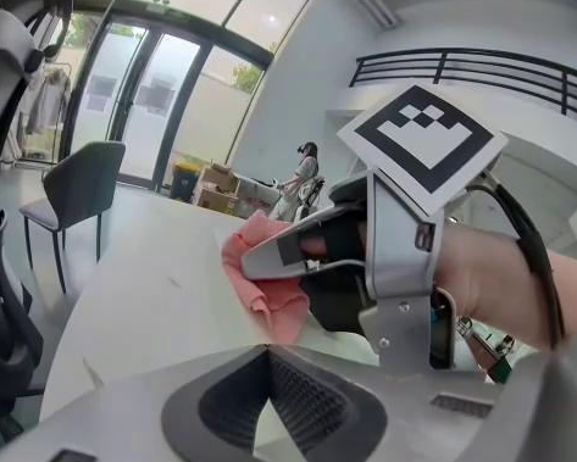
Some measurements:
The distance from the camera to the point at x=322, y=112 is 3.11 meters.
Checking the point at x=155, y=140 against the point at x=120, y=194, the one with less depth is the point at x=120, y=194.
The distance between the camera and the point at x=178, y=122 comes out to 2.33 meters.
